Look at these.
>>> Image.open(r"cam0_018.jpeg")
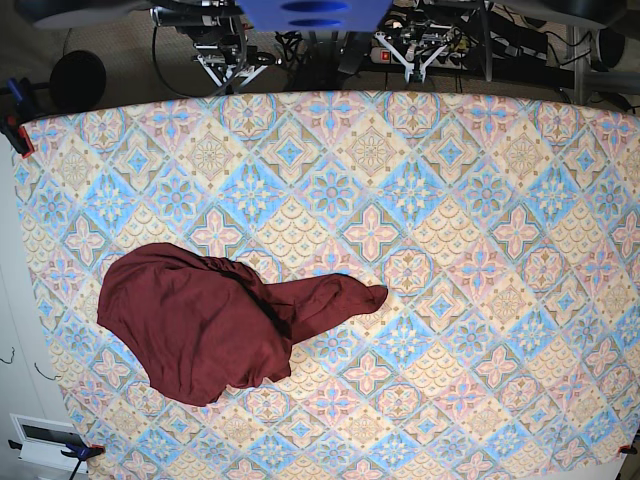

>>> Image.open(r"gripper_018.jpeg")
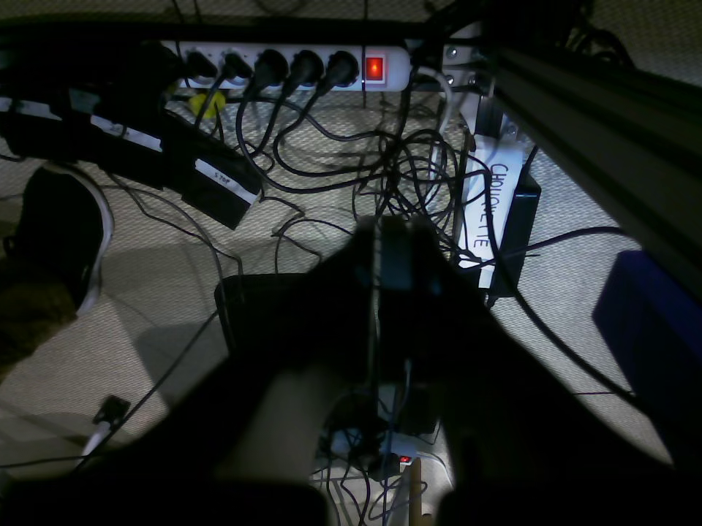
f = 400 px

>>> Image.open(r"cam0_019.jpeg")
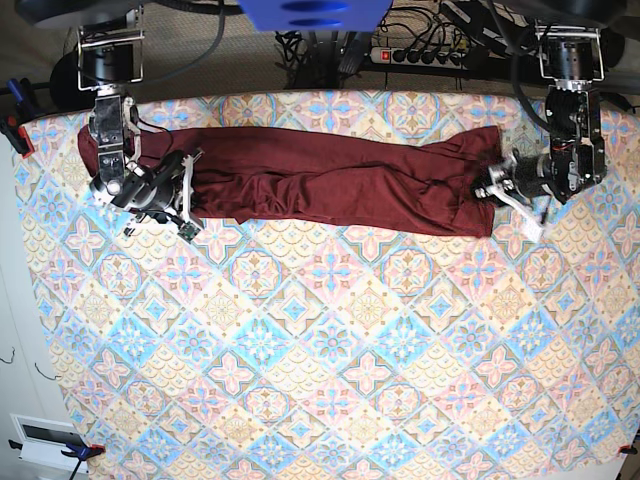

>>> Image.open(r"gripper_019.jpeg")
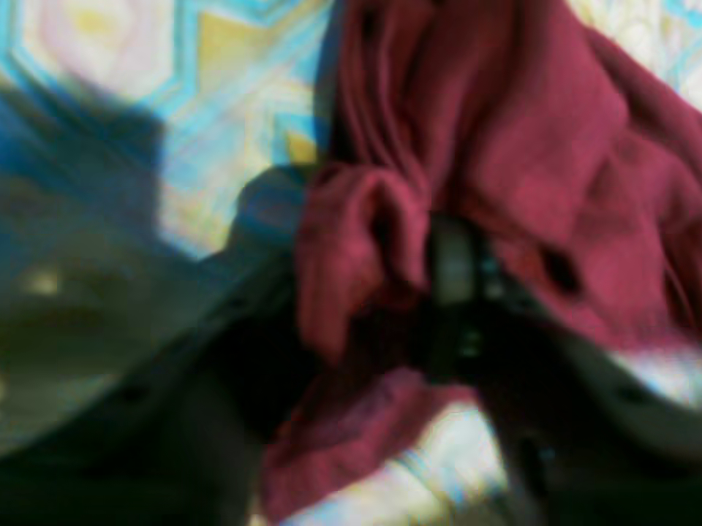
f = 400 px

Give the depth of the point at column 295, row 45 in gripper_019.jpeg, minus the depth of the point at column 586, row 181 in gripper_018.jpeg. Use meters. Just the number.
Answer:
-0.145
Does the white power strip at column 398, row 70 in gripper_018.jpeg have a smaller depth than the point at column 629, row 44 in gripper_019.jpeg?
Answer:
no
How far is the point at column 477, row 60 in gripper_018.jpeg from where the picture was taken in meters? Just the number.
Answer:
0.438
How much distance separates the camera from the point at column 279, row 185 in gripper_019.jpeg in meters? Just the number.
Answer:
0.098
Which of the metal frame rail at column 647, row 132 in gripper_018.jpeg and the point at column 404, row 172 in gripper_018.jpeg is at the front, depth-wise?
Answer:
metal frame rail at column 647, row 132 in gripper_018.jpeg
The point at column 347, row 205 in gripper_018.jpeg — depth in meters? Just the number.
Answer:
0.656
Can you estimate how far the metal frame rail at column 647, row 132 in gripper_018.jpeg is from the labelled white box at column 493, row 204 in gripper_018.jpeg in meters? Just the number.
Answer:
0.397
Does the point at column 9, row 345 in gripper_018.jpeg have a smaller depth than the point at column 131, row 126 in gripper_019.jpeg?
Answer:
no
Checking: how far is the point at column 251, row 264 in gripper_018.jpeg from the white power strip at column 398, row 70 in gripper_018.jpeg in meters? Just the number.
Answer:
0.431
